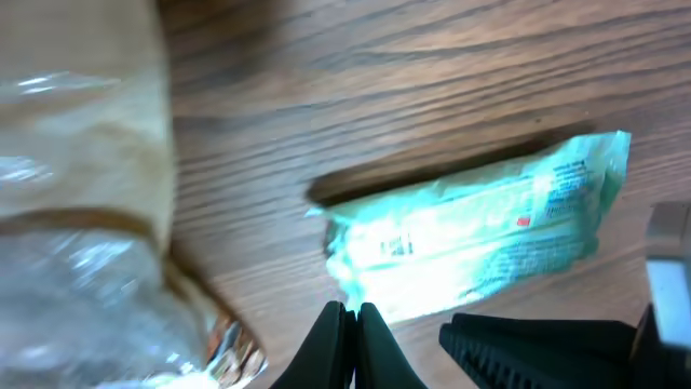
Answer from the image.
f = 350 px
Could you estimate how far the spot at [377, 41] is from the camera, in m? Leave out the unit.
0.109
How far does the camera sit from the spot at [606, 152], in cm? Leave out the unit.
14.0
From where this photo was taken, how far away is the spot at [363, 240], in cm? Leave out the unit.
14.6
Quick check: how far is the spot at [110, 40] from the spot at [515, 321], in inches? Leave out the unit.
7.8
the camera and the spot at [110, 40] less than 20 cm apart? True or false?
True.
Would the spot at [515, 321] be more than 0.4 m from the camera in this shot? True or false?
False.
